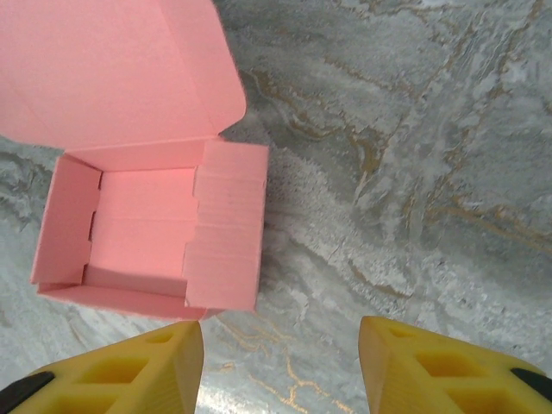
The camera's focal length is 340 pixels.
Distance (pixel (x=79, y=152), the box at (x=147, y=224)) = 8 centimetres
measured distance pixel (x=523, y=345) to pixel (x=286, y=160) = 17 centimetres
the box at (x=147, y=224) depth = 27 centimetres
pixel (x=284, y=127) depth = 24 centimetres
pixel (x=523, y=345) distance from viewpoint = 17 centimetres
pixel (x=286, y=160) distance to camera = 24 centimetres
